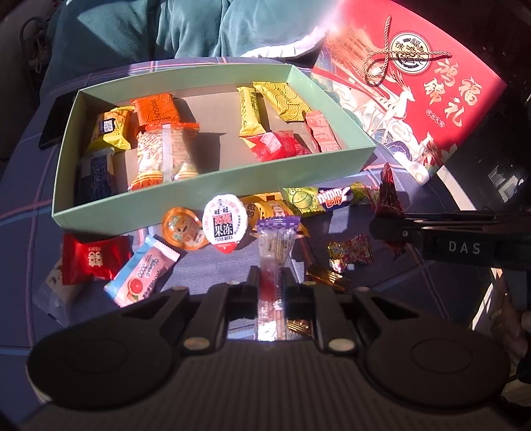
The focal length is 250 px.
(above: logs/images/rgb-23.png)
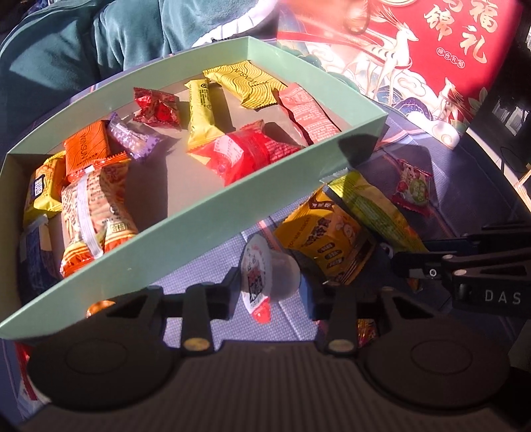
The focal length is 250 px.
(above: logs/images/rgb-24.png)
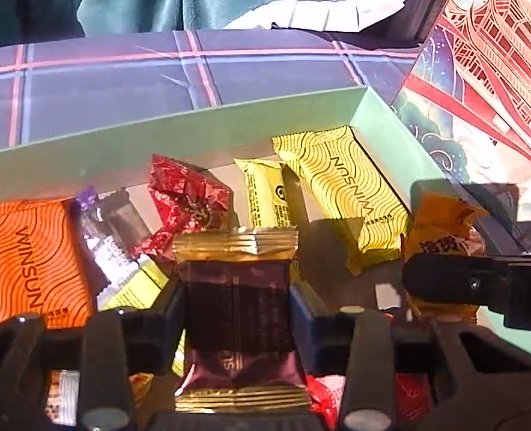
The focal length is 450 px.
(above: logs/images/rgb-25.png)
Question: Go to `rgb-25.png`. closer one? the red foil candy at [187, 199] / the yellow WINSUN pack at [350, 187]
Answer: the red foil candy

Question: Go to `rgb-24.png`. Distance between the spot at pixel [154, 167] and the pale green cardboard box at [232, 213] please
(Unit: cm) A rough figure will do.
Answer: about 12 cm

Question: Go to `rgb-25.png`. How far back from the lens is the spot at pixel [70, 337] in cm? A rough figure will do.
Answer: about 9 cm

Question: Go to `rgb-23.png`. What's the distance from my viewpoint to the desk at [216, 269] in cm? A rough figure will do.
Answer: about 23 cm

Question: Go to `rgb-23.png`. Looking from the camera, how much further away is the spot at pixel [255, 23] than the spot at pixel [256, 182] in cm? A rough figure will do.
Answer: about 19 cm

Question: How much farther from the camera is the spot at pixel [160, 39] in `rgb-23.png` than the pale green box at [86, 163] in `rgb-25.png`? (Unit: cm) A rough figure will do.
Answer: 23 cm

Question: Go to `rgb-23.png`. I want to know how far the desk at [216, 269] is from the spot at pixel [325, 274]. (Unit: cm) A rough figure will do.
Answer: about 11 cm

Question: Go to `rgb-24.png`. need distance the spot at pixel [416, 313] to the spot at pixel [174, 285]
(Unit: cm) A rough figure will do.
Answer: about 15 cm

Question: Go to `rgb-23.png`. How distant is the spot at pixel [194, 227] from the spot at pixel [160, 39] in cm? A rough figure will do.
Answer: about 57 cm

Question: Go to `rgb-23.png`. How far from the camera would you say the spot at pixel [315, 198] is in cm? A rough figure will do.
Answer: about 28 cm

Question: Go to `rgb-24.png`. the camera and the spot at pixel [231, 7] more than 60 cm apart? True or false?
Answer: false

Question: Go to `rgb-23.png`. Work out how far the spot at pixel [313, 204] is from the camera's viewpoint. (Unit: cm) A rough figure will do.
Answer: about 27 cm

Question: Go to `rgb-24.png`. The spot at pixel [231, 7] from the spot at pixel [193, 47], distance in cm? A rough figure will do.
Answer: about 11 cm

